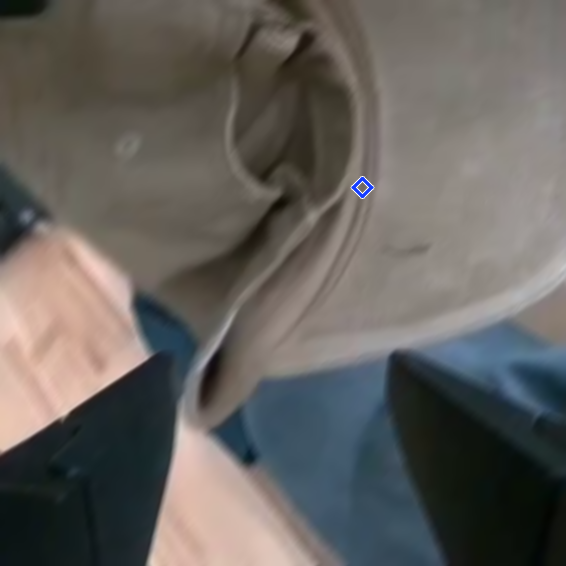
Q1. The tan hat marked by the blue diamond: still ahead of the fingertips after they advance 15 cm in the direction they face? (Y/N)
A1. N

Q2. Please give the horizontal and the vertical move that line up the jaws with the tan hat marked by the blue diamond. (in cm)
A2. 2.9 cm right and 2.6 cm up

